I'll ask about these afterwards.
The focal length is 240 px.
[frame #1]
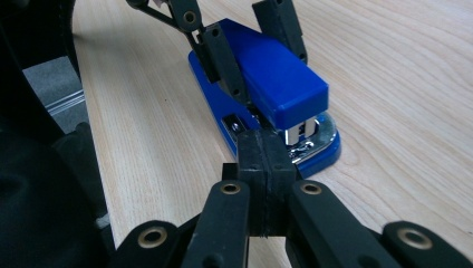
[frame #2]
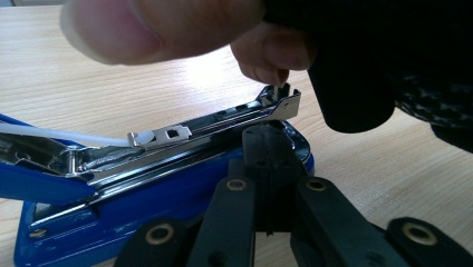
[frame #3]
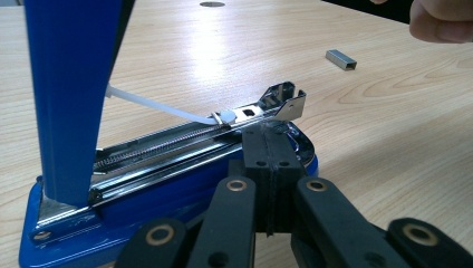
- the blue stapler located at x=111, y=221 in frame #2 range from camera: 95 mm
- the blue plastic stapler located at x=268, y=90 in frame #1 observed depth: 95 mm
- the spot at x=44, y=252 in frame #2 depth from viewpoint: 86 mm
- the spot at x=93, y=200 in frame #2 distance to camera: 91 mm
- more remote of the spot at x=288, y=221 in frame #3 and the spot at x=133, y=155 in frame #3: the spot at x=133, y=155 in frame #3
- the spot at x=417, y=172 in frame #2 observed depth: 137 mm
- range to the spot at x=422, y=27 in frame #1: 187 mm
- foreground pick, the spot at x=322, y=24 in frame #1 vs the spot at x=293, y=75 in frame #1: the spot at x=293, y=75 in frame #1
